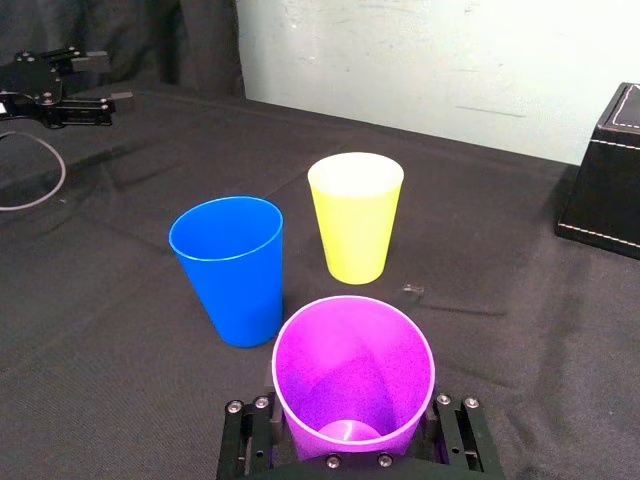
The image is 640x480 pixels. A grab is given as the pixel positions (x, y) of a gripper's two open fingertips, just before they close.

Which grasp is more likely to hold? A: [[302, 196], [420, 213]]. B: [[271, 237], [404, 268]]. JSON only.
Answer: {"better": "A", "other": "misses"}

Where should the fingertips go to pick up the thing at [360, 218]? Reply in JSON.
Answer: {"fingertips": [[296, 211], [416, 210]]}

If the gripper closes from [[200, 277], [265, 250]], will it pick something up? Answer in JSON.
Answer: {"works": false, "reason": "too_narrow"}

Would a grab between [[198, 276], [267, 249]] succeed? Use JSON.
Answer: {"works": false, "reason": "too_narrow"}

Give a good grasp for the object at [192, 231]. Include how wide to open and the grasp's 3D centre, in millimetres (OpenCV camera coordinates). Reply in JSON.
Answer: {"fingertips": [[164, 283], [303, 249]], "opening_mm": 85, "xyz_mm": [-53, 12, 239]}

